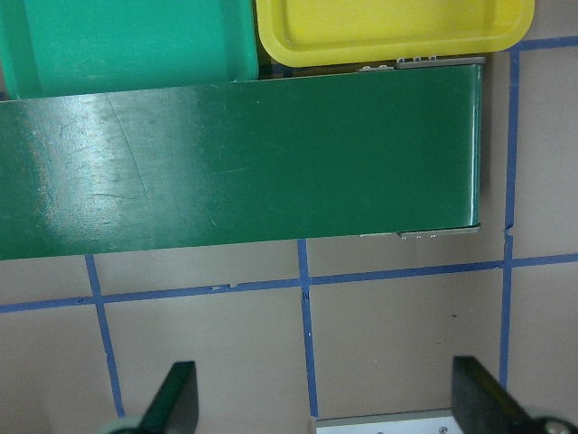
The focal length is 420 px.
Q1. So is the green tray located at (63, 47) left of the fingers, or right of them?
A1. left

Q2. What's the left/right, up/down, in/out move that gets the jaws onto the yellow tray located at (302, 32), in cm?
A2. left by 0.1, up by 21.5 and forward by 29.3

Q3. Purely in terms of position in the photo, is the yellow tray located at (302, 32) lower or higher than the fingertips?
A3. higher

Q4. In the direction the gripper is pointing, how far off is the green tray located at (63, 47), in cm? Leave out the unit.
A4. 29.2

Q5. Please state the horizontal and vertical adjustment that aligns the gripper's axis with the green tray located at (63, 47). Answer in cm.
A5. left by 24.6 and up by 20.1

